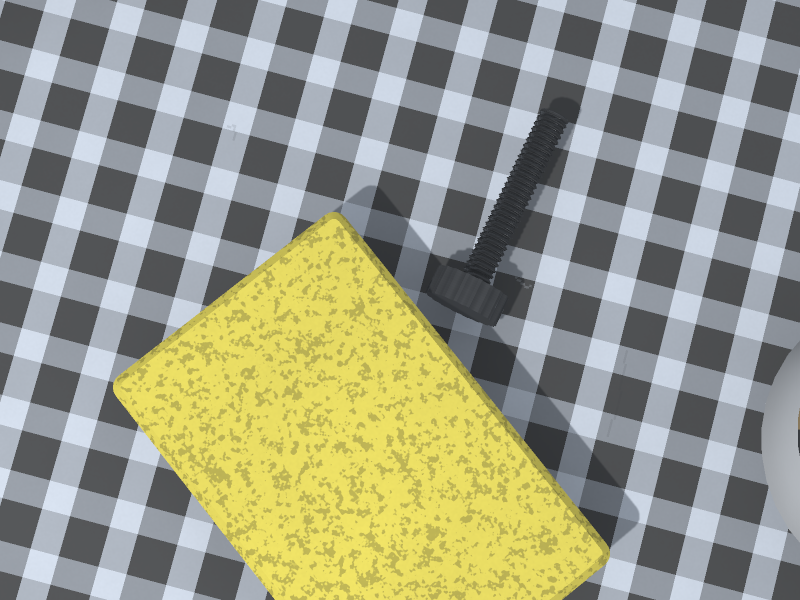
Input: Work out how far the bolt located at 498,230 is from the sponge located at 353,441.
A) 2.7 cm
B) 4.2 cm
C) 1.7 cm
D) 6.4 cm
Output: D)
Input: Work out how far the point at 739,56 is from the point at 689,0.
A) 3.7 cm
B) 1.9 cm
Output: B)
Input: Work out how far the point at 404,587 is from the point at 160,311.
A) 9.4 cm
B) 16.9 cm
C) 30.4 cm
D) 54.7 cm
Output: A)
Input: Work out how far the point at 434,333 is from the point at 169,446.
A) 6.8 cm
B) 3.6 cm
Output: A)
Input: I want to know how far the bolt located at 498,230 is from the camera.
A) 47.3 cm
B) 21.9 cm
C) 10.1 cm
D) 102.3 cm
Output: A)
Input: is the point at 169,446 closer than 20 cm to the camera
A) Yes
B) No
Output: B)
